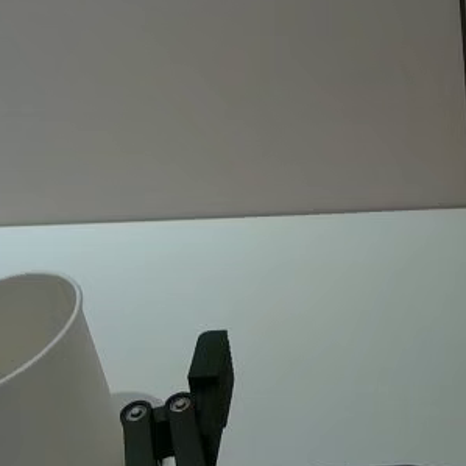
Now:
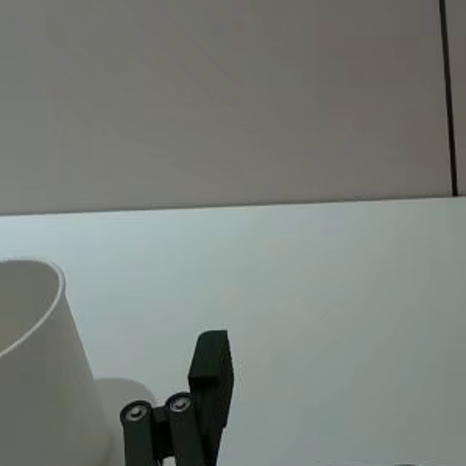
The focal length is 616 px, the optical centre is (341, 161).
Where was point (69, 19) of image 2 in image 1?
[84, 28]
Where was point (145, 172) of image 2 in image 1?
[160, 182]
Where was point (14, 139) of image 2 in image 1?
[29, 149]
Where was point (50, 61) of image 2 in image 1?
[65, 71]
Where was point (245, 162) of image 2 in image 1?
[261, 172]
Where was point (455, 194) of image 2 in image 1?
out of view
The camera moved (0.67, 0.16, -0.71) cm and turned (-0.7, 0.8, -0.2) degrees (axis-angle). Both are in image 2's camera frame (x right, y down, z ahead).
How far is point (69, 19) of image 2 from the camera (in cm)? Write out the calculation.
In image 1: (84, 28)
Lens distortion: small
Without the rotation = (84, 28) rotated by (0.7, -0.8, 0.2) degrees = (74, 18)
Parallax in x = 74 - 69 = 5 px, too small to triangulate
Depth ~ 49.1 cm
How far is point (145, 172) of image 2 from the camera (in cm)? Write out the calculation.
In image 1: (160, 182)
Lens distortion: small
Without the rotation = (160, 182) rotated by (0.7, -0.8, 0.2) degrees = (151, 174)
Parallax in x = 151 - 145 = 6 px, too small to triangulate
Depth ~ 56.5 cm
